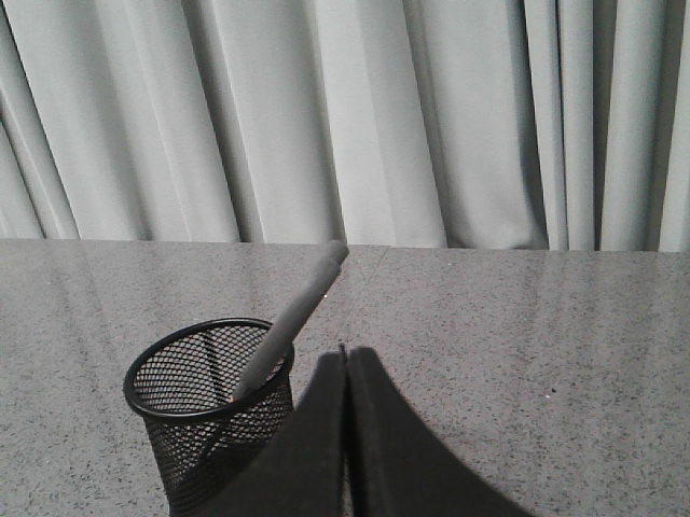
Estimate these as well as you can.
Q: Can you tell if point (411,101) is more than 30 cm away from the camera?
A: Yes.
